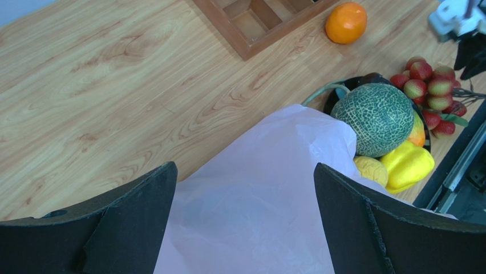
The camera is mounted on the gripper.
Input: Checking alignment with the yellow lemon at x=371, y=170: does the arm go left or right?
Options: right | left
Output: right
Input: which closer to fingertip, the netted grey-green melon at x=380, y=118 or the yellow lobed fruit at x=408, y=164
Options: the yellow lobed fruit | the netted grey-green melon
Output: the netted grey-green melon
Input: Check whether the compartmented wooden tray at x=251, y=29 sits less than 200 millimetres away from the jaw tips.
Options: No | Yes
Output: No
Input: Along the approach axis only, how far from the fingertips to the yellow lemon at x=371, y=170?
Options: 160 millimetres | 114 millimetres
Output: 114 millimetres
